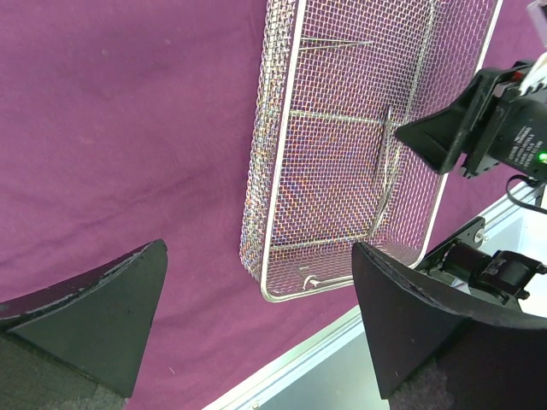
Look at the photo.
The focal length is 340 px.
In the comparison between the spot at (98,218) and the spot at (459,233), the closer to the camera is the spot at (98,218).
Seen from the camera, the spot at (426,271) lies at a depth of 58.0 cm.
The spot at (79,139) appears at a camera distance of 25.9 cm.
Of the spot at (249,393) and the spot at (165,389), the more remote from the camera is the spot at (249,393).
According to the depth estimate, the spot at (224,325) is 40.2 cm from the camera.
